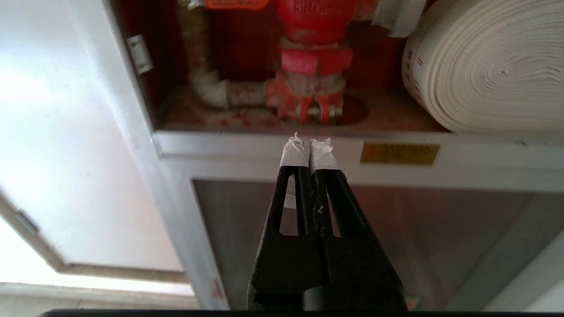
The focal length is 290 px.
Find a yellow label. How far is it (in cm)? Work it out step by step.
Position in the image: (399, 153)
Opposite edges: (361, 152), (437, 155)
Apparent size = √((437 − 361)² + (155 − 152)²) = 76 px
Real size ≈ 9.3 cm
Depth = focal length × real size ÷ apparent size = 290 × 9.3 ÷ 76 = 35.5 cm
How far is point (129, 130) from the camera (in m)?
0.368
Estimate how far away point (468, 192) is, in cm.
39.5
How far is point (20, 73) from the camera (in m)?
0.574
